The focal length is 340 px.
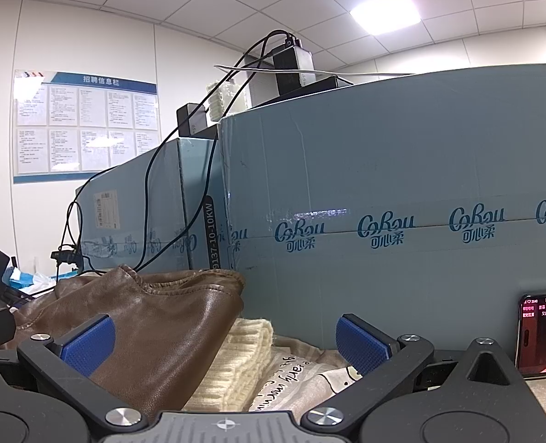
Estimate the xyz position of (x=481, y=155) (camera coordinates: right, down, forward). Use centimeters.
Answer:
(18.7, -5.9, 26.0)

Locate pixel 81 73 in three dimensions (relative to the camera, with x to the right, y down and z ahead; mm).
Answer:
(-1355, -1108, 2050)

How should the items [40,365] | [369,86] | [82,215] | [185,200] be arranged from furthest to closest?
[82,215], [185,200], [369,86], [40,365]

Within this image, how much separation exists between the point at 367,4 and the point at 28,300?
3.247 meters

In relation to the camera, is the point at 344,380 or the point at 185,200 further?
the point at 185,200

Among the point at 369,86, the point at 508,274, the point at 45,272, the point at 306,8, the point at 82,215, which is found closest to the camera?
the point at 508,274

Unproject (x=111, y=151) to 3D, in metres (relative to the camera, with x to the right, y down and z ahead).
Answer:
(-1.157, -0.518, 2.253)

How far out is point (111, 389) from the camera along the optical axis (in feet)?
0.647

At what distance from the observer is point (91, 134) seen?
212.6 cm

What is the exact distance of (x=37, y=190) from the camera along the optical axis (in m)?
1.797

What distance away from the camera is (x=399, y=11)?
2.609 m

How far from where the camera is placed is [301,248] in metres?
0.348

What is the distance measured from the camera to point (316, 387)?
24.9cm

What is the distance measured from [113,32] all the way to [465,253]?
2897 millimetres

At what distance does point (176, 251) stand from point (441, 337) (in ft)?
1.146

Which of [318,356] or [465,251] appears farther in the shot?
[318,356]

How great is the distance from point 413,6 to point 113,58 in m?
2.709

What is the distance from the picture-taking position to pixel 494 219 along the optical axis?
10.19 inches

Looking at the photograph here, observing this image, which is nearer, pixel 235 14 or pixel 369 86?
pixel 369 86

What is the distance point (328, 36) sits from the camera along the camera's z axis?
3246mm

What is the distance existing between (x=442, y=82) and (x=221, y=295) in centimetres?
27.6

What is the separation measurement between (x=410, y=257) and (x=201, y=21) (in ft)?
10.320

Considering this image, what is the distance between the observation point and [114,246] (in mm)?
611
